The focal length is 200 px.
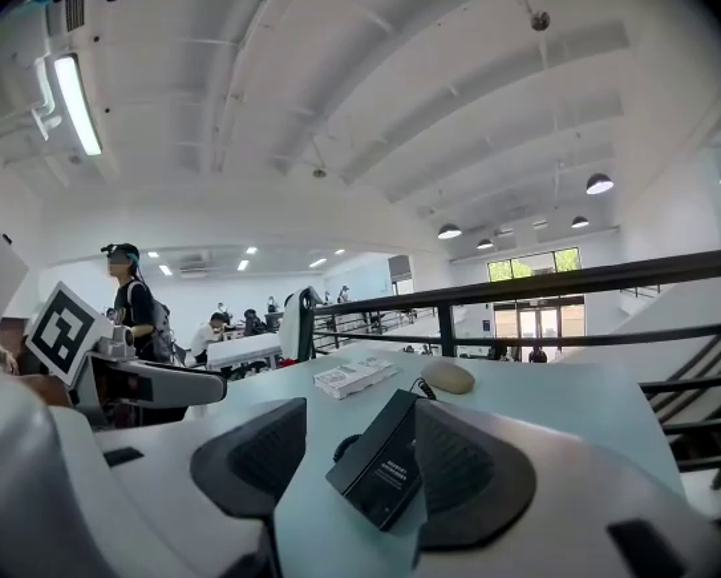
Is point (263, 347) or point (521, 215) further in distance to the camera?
point (521, 215)

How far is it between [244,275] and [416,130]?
572.0 centimetres

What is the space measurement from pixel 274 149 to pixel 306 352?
3316 mm

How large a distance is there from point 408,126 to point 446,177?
62.19 inches

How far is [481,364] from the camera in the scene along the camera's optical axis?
0.589 meters

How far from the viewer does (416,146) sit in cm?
341.7

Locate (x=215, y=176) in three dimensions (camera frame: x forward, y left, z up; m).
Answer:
(2.720, 2.413, 1.945)

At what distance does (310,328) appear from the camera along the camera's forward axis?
1.246 m

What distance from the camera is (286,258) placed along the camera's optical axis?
5835 millimetres

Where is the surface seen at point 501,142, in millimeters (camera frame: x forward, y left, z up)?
(3026, -2753, 2908)

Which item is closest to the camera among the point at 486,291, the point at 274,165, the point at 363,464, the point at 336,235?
the point at 363,464

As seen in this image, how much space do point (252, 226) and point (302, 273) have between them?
112.36 inches

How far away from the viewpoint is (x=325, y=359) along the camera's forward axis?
958mm

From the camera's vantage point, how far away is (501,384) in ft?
1.435

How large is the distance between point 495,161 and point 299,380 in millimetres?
5280

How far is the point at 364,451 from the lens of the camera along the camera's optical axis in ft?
0.788

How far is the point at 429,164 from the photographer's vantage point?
12.786 feet

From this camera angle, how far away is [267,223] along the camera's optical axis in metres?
3.307

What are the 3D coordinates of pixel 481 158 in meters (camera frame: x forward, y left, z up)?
(3.394, -2.456, 2.684)

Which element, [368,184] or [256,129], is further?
[368,184]

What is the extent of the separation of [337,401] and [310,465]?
9.58 inches

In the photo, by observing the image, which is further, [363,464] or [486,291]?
[486,291]

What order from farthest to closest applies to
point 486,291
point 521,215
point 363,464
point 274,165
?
point 521,215 > point 274,165 > point 486,291 > point 363,464
